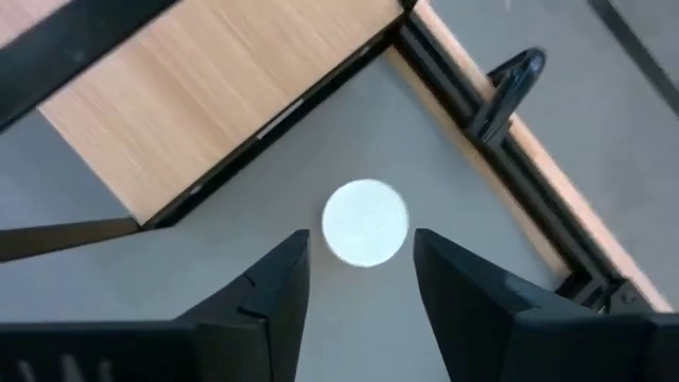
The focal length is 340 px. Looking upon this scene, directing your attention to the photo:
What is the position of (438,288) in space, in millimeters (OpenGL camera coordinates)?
(26, -25, -87)

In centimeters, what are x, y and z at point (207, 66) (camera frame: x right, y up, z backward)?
(-7.2, 6.8, -19.2)

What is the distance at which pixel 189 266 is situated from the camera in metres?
0.228

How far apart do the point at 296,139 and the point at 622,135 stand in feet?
2.426

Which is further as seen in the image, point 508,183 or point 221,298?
point 508,183

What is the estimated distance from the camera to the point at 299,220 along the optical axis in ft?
0.771

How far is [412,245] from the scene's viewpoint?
242 mm

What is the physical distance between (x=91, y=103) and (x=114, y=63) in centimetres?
2.5

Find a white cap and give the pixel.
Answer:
[365,222]

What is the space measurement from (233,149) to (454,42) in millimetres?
173

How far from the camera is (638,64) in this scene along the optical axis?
2.260ft

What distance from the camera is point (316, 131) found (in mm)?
238

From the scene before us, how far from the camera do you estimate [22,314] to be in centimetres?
21.8

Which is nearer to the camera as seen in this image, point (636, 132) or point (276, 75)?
point (276, 75)

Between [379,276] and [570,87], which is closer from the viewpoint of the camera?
[379,276]

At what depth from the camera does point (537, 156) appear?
0.244 metres

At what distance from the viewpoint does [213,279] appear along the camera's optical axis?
0.752 ft

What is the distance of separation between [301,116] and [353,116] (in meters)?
0.036
